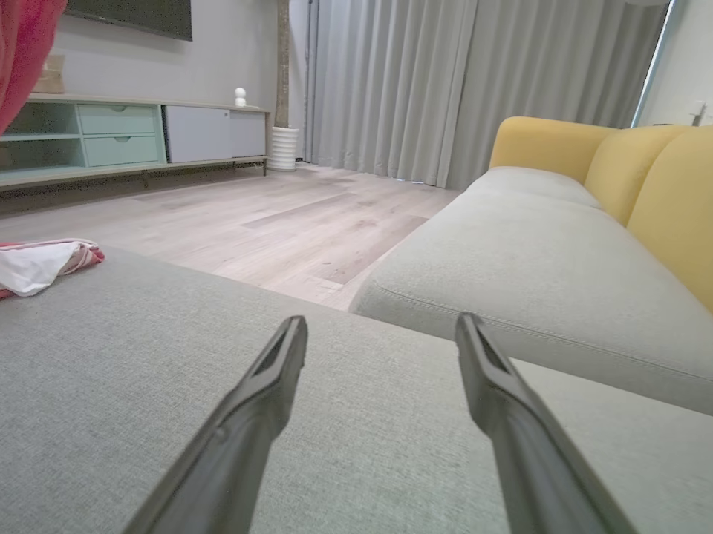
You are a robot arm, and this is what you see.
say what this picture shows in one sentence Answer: A gripper's view of a living room with a grey and yellow sofa, a low cabinet and a light wood floor.
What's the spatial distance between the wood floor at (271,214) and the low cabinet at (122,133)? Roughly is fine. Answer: Around 0.9 meters.
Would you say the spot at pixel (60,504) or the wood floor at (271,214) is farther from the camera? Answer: The wood floor at (271,214).
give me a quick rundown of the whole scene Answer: It's a living room seen from low over a grey upholstered surface, with two dark gripper fingers in front. A sofa with a grey seat and yellow back is on the right, and a low cabinet stands against the wall on the left. Grey curtains hang at the back over a light wood floor.
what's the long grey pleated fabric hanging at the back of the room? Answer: Curtains
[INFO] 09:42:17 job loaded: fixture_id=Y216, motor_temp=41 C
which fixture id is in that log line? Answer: Y216
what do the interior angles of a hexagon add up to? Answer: The interior angles of a hexagon add up to 720 degrees.
